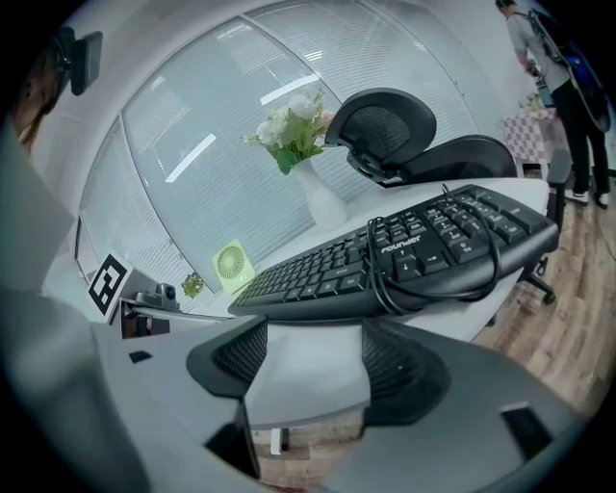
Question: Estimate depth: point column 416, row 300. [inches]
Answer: 2.8 inches

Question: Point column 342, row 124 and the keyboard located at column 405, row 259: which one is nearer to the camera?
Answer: the keyboard located at column 405, row 259

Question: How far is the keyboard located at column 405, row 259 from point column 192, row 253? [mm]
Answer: 802 millimeters

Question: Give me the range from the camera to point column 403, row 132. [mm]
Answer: 194 millimeters

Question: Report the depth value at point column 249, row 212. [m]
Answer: 0.575 meters

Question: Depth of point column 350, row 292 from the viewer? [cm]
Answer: 10.2 centimeters

